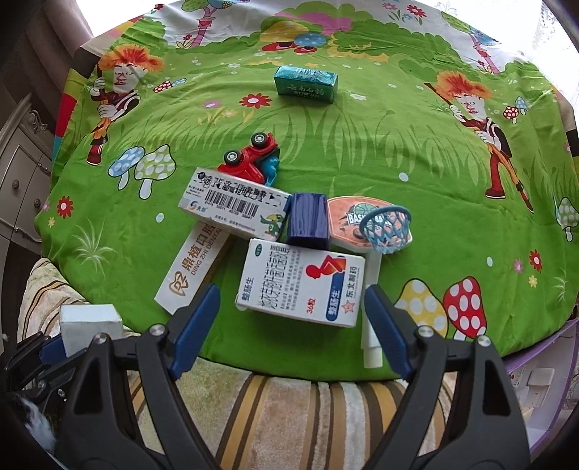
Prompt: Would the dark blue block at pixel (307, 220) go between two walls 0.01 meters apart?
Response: no

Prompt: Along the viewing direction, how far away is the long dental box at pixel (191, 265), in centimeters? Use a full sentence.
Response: Along the camera's viewing axis, the long dental box at pixel (191, 265) is 14.8 centimeters out.

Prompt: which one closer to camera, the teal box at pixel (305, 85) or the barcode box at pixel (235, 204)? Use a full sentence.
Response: Of the barcode box at pixel (235, 204) and the teal box at pixel (305, 85), the one nearer the lens is the barcode box.

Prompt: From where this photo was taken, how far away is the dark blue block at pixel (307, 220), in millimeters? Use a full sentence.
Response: The dark blue block at pixel (307, 220) appears at a camera distance of 123 millimeters.

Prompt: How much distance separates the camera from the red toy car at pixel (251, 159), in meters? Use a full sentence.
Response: The z-distance from the camera to the red toy car at pixel (251, 159) is 0.164 meters.

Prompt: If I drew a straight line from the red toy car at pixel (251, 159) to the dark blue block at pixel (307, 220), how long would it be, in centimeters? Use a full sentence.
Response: Measured in 3D, the distance from the red toy car at pixel (251, 159) to the dark blue block at pixel (307, 220) is 7.5 centimeters.

